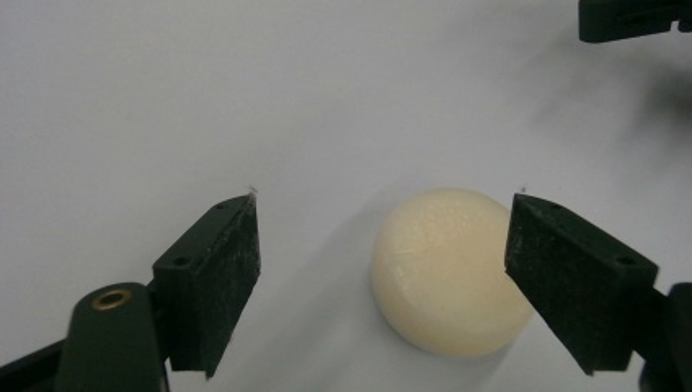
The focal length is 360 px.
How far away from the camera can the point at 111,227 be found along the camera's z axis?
17.1 centimetres

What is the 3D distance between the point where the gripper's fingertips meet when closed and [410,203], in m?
0.045

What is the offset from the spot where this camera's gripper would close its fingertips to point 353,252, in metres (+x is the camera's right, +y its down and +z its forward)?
(-0.006, 0.019, 0.056)

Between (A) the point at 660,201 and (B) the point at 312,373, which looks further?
(A) the point at 660,201

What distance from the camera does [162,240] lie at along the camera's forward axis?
169mm

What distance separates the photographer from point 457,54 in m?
0.258

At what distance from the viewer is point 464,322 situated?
0.417 ft

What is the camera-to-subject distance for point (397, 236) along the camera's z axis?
143 millimetres

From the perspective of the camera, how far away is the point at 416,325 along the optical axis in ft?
0.425

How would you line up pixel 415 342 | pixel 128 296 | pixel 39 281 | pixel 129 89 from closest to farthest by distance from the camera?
pixel 128 296 → pixel 415 342 → pixel 39 281 → pixel 129 89

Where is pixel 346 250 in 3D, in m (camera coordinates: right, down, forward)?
(0.000, 0.026, 0.170)

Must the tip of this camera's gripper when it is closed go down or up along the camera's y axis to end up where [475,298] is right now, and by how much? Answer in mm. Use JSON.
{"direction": "down", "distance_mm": 30}

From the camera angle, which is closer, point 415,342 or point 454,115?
point 415,342

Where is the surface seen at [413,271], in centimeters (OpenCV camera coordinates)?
(2.6, 2.9, 13.4)

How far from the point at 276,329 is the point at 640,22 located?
0.236 metres

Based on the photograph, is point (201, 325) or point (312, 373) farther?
point (312, 373)

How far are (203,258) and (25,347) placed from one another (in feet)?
0.434

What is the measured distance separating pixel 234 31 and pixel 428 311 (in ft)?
0.786

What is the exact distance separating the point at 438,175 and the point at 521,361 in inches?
3.82

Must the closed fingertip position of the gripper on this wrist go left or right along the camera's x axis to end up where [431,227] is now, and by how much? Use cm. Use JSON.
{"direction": "right", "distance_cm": 2.5}

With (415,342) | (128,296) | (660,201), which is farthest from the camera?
(660,201)

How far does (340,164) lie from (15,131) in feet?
0.613

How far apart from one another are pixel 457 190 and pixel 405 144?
58 mm

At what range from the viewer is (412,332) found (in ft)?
0.432

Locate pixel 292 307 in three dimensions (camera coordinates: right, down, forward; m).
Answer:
(-0.023, 0.049, 0.154)

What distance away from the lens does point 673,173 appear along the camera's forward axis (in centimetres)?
20.5

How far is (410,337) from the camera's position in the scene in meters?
0.134
